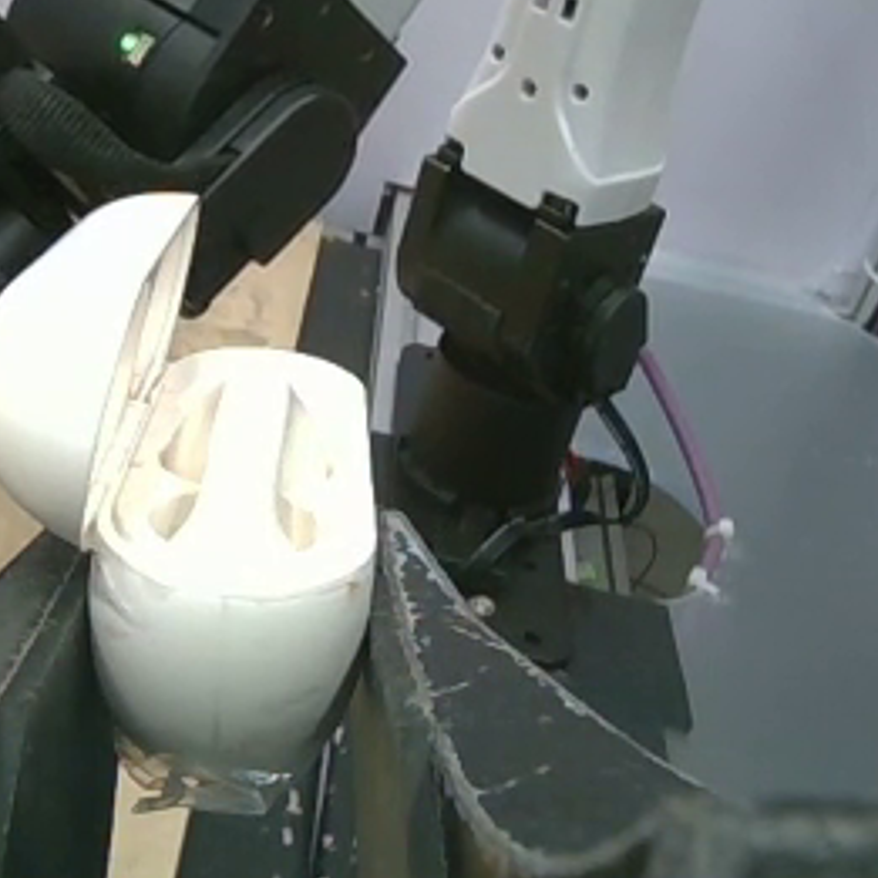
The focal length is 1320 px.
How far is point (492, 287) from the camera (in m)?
0.456
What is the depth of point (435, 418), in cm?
50.6
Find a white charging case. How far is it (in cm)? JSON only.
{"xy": [210, 476], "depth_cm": 11.2}
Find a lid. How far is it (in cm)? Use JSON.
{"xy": [68, 358], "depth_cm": 10.6}
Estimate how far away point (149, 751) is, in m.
0.110
